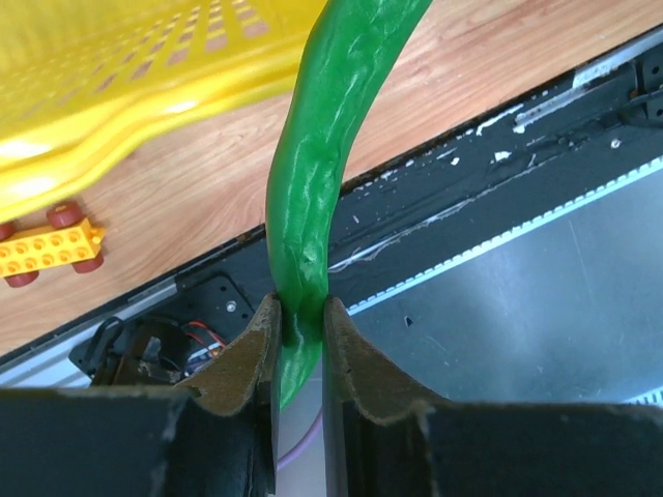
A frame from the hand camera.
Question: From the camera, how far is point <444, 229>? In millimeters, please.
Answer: About 450 mm.

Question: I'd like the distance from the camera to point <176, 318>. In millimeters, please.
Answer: 452 mm.

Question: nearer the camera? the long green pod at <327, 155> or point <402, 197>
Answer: the long green pod at <327, 155>

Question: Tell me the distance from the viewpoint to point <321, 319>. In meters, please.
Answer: Roughly 0.135 m from the viewpoint.

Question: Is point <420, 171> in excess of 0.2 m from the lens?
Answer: yes

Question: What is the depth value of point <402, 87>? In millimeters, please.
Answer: The camera is 380 mm from point <402, 87>.

